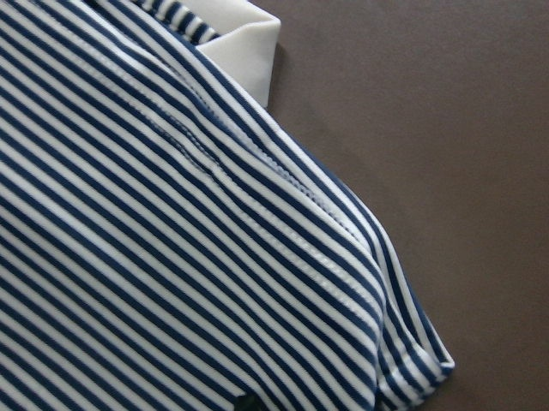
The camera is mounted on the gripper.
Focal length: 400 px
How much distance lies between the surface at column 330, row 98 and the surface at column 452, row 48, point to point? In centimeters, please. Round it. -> 6 centimeters
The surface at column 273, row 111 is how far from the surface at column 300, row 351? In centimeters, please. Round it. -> 10 centimeters
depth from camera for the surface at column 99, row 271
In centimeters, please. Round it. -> 15 centimeters
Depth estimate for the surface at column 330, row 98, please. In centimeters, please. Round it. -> 17 centimeters
